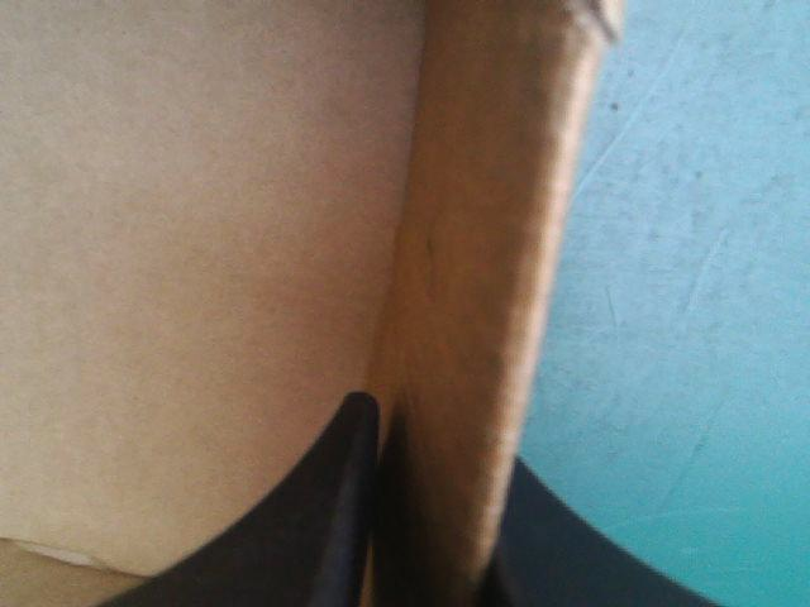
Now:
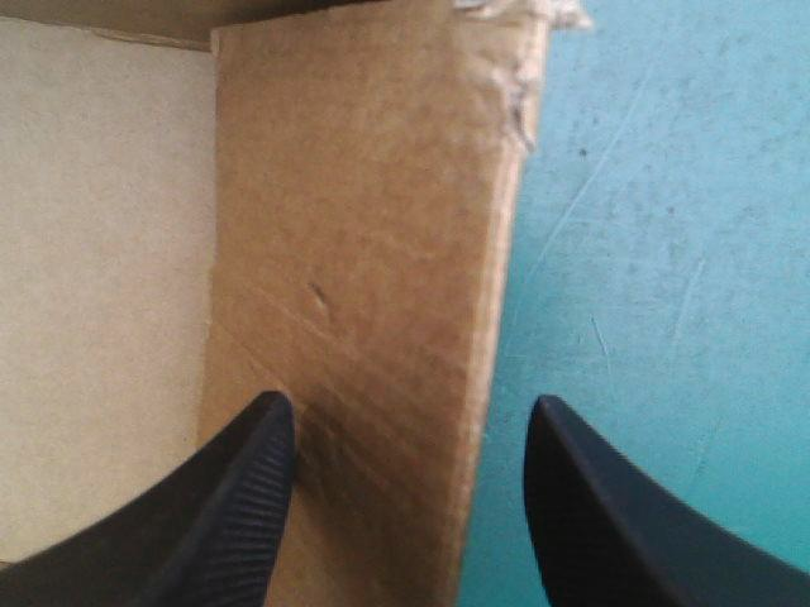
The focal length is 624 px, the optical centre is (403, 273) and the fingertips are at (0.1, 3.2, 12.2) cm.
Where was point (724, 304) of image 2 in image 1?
[741, 276]
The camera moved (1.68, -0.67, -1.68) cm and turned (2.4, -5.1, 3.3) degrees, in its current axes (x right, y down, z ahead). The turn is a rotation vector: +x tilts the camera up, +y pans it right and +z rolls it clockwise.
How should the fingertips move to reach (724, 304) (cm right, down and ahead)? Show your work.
Same point in image 1: (741, 276)
Lens distortion: small
With the camera's turn undone = (741, 276) rotated by (-2.4, 5.1, -3.3) degrees = (817, 281)
Parallax in x = 817 - 724 = 93 px
Pixels from centre = 817 - 403 = 414 px
Depth = (focal length × move right - pixels from centre × move ahead) / parallax = (624 × 1.68 - 414 × (-1.68)) / 93 = (1048.32 - (-695.52)) / 93 = 1743.84 / 93 = 18.8 cm
Right of the camera = (x - centre x) × depth / focal length = (724 - 403) × 18.8 / 624 = 9.7 cm
Down from the camera = (y - centre y) × depth / focal length = (304 - 273) × 18.8 / 624 = 0.9 cm
Offset = (right, down, depth) - fingertips = (9.7, 0.9, 18.8) - (0.1, 3.2, 12.2) = (9.6, -2.3, 6.6) cm
Is that point where the fingertips would close? no
